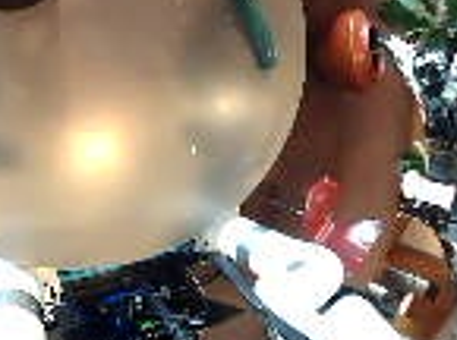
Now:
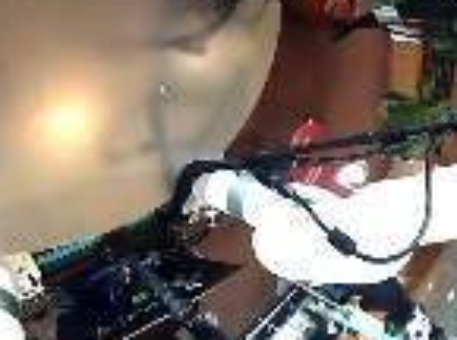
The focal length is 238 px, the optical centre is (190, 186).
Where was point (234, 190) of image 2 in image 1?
[244, 242]
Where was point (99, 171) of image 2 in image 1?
[130, 205]
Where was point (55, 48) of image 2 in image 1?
[110, 100]
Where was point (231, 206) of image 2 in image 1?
[240, 254]
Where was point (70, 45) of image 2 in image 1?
[123, 100]
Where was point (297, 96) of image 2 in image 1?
[323, 145]
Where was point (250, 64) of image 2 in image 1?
[273, 122]
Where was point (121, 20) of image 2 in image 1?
[167, 83]
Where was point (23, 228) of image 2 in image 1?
[58, 246]
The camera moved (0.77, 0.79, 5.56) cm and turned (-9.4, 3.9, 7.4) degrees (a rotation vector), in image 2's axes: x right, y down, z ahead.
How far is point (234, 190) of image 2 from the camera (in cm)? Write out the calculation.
Same point in image 1: (244, 242)
Lens distortion: small
Without the rotation = (244, 242) rotated by (9.4, -3.9, -7.4) degrees = (230, 196)
Disparity in y = 196 - 190 = 6 px, too small to triangulate
Depth ≈ 43.0 cm
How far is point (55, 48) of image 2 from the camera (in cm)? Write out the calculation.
Same point in image 1: (110, 100)
Lens distortion: too large to triangulate
Depth ≈ 23.6 cm
